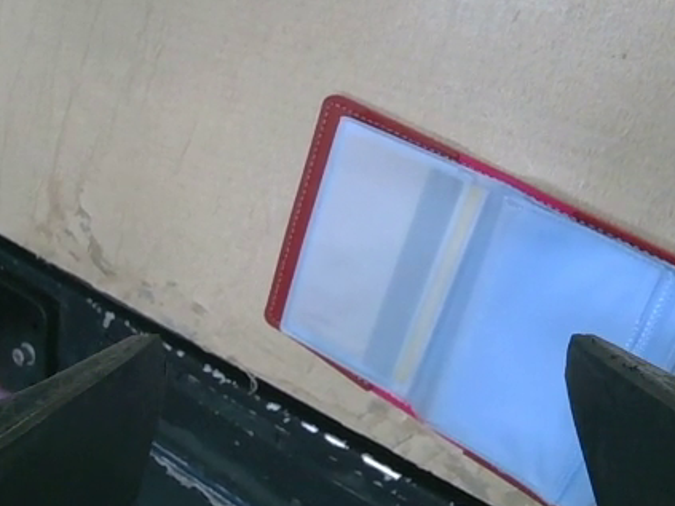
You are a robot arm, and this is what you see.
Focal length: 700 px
card holder (x, y): (x=463, y=299)
spatial distance the spot at (x=667, y=292) to the spot at (x=572, y=51): 79 mm.
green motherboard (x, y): Green motherboard not found.
